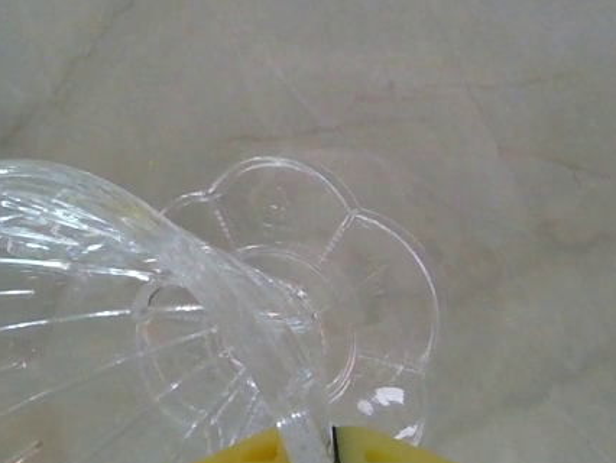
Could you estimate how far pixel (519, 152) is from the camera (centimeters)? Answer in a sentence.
Pixel (519, 152) has a depth from the camera of 14.2 centimeters.

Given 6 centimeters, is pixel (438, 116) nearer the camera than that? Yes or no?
No

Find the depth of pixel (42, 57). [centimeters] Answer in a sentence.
From the lens, pixel (42, 57) is about 20.9 centimeters away.

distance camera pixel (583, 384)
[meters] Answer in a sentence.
In this image, the depth of pixel (583, 384) is roughly 0.143 meters.

